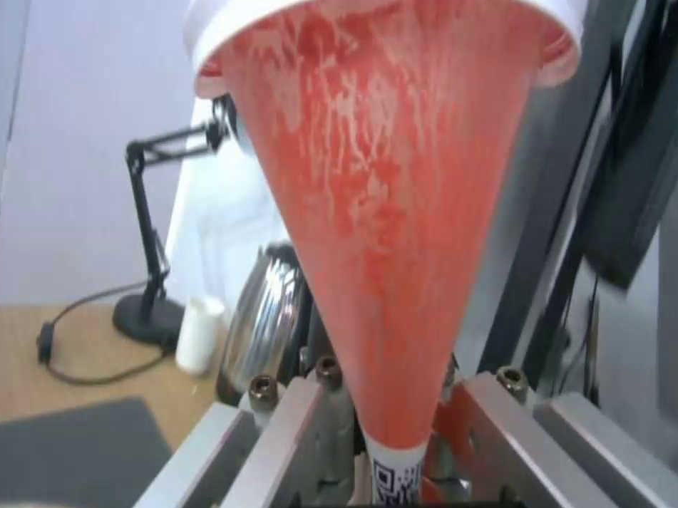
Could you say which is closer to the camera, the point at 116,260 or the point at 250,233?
the point at 250,233

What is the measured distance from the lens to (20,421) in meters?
0.44

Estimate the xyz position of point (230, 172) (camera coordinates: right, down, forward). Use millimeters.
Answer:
(-273, -156, 893)

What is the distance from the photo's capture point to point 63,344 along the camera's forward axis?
1.915 feet

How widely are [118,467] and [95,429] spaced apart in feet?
0.21

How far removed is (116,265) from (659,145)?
120.5 centimetres

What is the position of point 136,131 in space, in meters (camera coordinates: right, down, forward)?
(-0.557, -0.254, 0.962)

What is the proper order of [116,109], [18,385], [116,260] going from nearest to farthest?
[18,385] → [116,109] → [116,260]

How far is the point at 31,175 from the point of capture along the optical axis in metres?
0.85

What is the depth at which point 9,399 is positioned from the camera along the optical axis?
1.499 feet

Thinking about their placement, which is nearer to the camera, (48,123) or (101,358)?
(101,358)

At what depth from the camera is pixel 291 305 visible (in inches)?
22.94

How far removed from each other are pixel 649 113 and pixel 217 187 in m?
0.86

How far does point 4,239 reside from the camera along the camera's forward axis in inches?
33.60

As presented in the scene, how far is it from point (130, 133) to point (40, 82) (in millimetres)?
198

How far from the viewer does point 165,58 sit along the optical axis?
0.95 meters

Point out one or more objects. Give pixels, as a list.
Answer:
- cup (395, 211)

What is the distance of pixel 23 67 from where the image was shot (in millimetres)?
831
